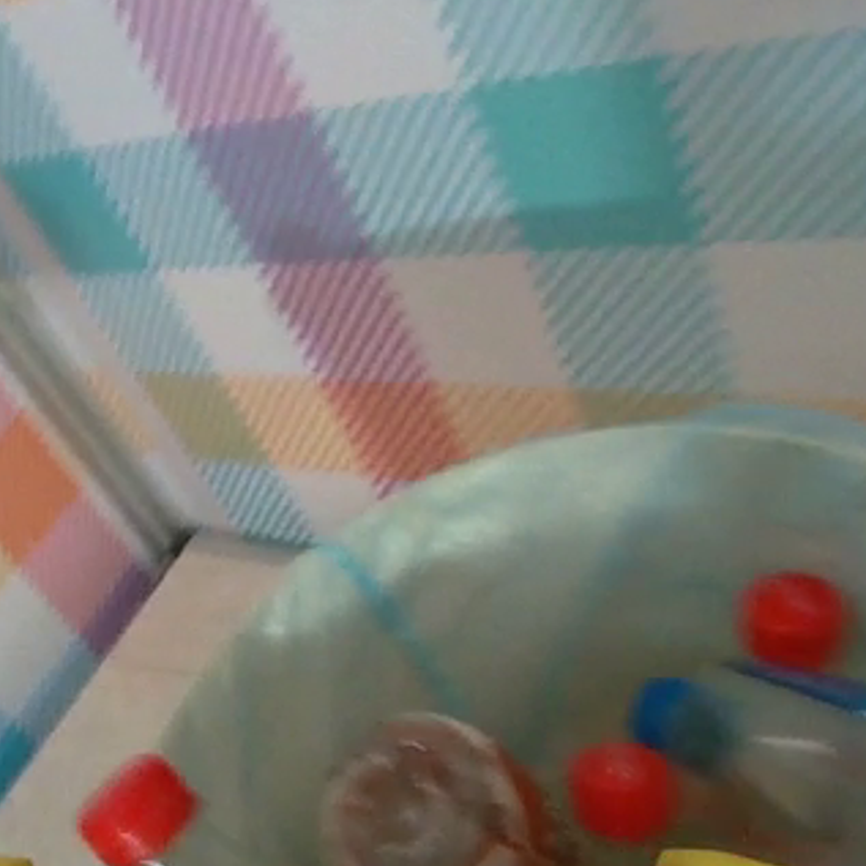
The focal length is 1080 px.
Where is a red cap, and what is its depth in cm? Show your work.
Pixel: (148, 804)
Edge pixels: (96, 856), (180, 773)
Size in the image = √((180 - 96)² + (856 - 773)²) = 118 px
Actual size ≈ 3.0 cm
Depth = focal length · actual size / size in the image = 1080 · 3.0 / 118 = 27.5 cm
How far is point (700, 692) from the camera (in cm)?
34.3
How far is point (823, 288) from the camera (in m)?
0.450
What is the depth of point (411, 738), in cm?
33.0
